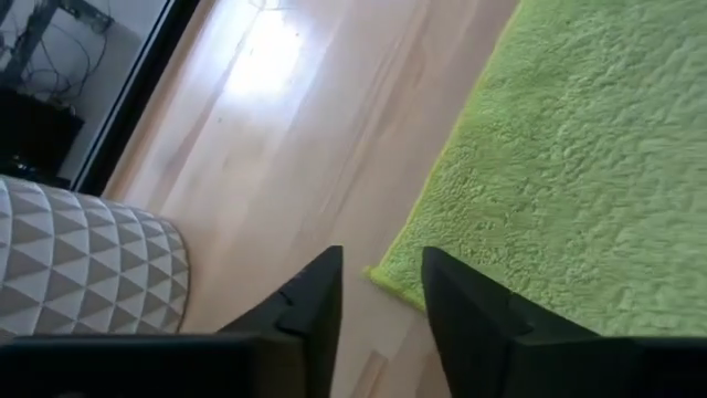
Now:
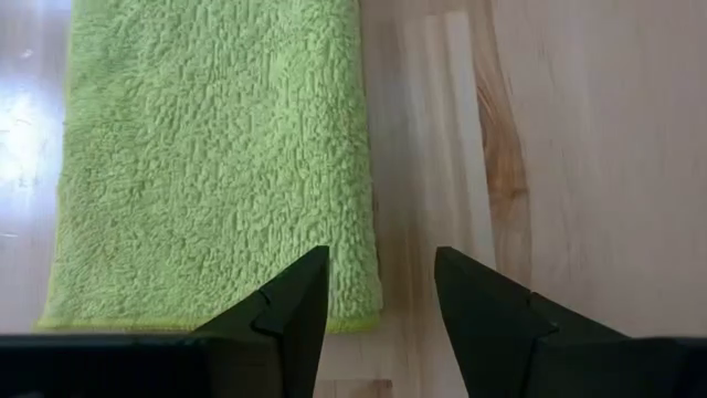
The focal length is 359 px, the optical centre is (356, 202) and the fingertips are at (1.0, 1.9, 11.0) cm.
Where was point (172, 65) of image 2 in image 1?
[609, 103]
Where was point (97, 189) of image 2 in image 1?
[474, 188]
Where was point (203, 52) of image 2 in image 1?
[656, 102]
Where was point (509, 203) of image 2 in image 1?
out of view
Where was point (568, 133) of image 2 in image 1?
out of view
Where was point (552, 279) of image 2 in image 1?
out of view
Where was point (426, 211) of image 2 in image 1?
out of view
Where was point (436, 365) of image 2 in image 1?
out of view
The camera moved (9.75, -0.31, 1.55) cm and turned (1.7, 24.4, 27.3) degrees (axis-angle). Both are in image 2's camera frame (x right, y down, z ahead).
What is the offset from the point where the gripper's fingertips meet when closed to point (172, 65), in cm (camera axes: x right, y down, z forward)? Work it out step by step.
Same point in image 1: (609, 103)
Lens distortion: small
Without the rotation = (609, 103) rotated by (-1.7, -24.4, -27.3) degrees = (371, 71)
Shift in x = 371 - 172 = 199 px
Pixels from centre = 371 - 356 = 15 px
Depth = (focal length * move right - pixels from centre * move ahead) / shift = (359 * 9.75 - 15 * 1.55) / 199 = (3500.25 - 23.25) / 199 = 3477 / 199 = 17.5 cm
Right of the camera = (x - centre x) * depth / focal length = (172 - 356) * 17.5 / 359 = -9.0 cm
Down from the camera = (y - centre y) * depth / focal length = (65 - 202) * 17.5 / 359 = -6.7 cm
From the fingertips = (right, down, depth) - fingertips = (-9.0, -6.7, 17.5) - (1.0, 1.9, 11.0) = (-10.0, -8.6, 6.5) cm
Between the fingers? no
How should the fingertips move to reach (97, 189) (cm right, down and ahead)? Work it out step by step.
Same point in image 1: (474, 188)
Lens distortion: small
Without the rotation = (474, 188) rotated by (-1.7, -24.4, -27.3) degrees = (306, 184)
Shift in x = 306 - 97 = 209 px
Pixels from centre = 306 - 356 = -50 px
Depth = (focal length * move right - pixels from centre * move ahead) / shift = (359 * 9.75 - (-50) * 1.55) / 209 = (3500.25 - (-77.5)) / 209 = 3577.75 / 209 = 17.1 cm
Right of the camera: about -12.5 cm
Down from the camera: about -0.6 cm
From the fingertips = (right, down, depth) - fingertips = (-12.5, -0.6, 17.1) - (1.0, 1.9, 11.0) = (-13.5, -2.5, 6.1) cm
Between the fingers? no
